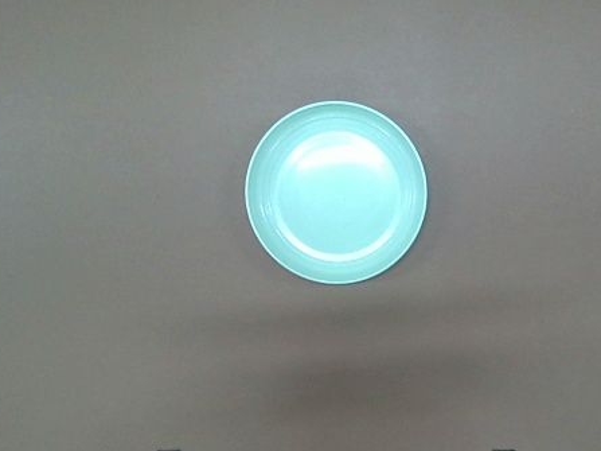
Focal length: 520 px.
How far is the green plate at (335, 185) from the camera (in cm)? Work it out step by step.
Actual size ~ 19.8 cm
Edge pixels: (336, 101), (336, 283)
Size in pixels = 283 - 101 = 182 px
Depth = focal length * actual size / size in pixels = 520 * 19.8 / 182 = 56.6 cm
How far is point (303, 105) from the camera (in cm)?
57.9
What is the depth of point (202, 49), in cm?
56.9
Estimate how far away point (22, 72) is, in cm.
57.0
